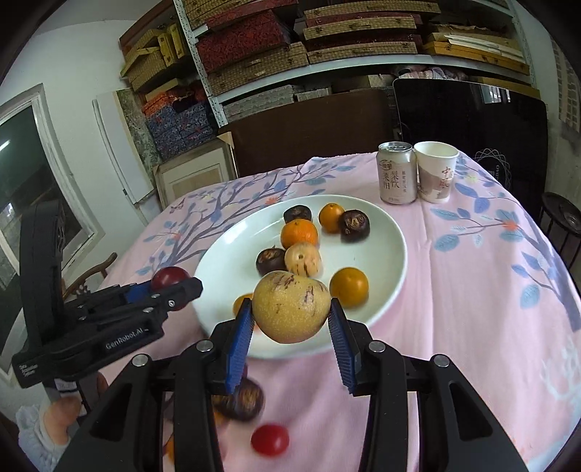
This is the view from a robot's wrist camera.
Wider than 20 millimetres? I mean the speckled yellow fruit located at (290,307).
Yes.
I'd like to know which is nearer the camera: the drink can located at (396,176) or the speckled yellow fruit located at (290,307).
The speckled yellow fruit is closer.
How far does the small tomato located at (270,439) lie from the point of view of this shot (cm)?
Somewhere near 11.8 centimetres.
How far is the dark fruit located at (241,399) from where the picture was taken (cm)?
14.5 centimetres or so.
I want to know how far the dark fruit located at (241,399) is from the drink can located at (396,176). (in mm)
Close to 335 millimetres.
